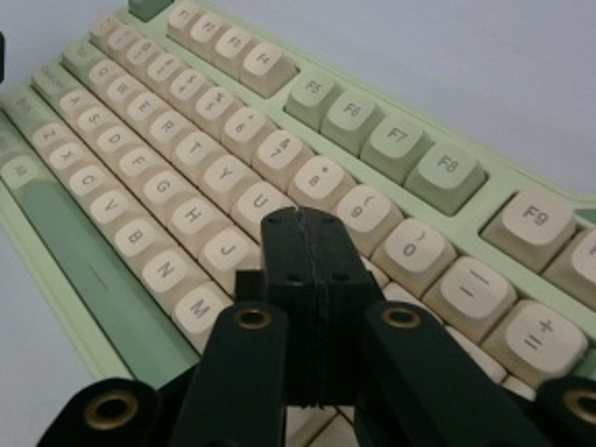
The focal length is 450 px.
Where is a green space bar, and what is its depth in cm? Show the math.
Pixel: (154, 348)
Opposite edges: (81, 296), (122, 264)
Apparent size = √((122 − 81)² + (296 − 264)²) = 52 px
Real size ≈ 1.7 cm
Depth = focal length × real size / apparent size = 450 × 1.7 / 52 = 14.7 cm
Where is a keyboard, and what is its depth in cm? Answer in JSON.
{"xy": [183, 127], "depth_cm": 17.9}
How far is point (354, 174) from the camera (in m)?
0.15
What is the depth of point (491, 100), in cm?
19.6
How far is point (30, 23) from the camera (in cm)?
31.6
